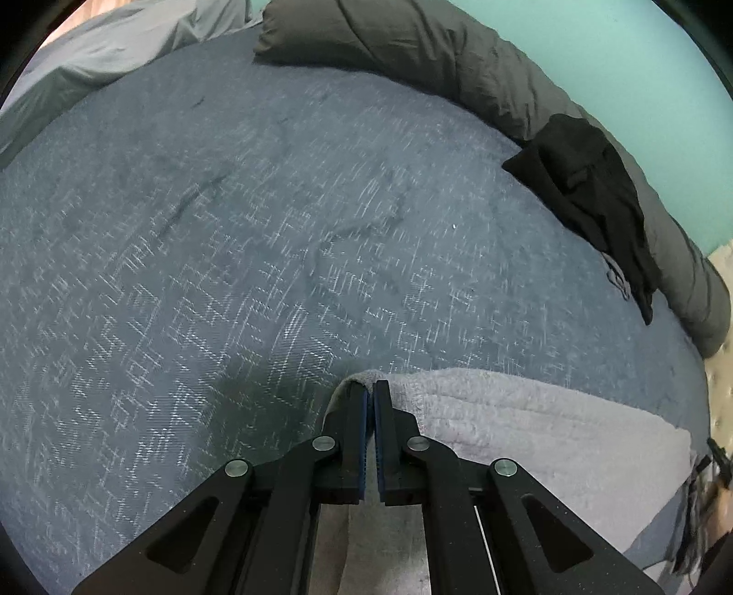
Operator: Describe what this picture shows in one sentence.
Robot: A dark gripper is holding a piece of pale grey cloth over a wide blue-grey surface, with a long dark grey padded roll and a black cloth near a teal wall.
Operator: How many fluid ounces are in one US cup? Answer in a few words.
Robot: 8 fluid ounces
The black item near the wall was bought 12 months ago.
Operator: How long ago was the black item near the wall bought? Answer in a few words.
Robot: 12 months ago
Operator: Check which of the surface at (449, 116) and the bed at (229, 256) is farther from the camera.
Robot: the surface at (449, 116)
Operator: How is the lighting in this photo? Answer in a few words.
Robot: Soft and fairly even
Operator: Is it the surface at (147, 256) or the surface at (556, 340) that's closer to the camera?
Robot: the surface at (147, 256)
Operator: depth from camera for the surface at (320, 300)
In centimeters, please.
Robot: roughly 16.9 cm
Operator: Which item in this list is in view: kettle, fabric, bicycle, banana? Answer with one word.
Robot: Fabric
